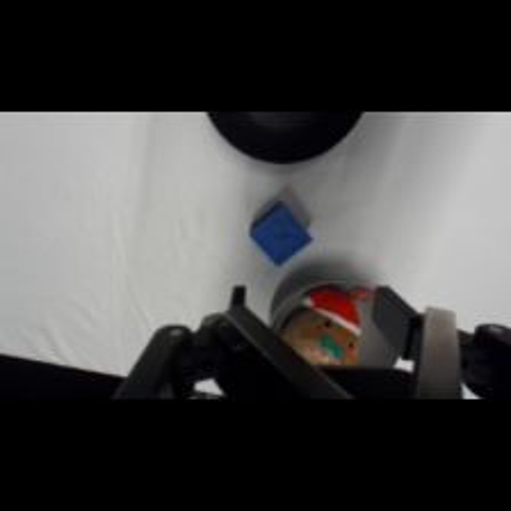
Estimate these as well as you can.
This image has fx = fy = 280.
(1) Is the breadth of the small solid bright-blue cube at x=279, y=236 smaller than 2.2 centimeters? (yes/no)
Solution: no
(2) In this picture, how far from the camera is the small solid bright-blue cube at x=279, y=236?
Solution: 33 centimeters
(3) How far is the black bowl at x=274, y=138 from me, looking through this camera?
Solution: 33 centimeters
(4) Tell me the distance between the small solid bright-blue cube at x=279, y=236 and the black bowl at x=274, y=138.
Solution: 12 centimeters
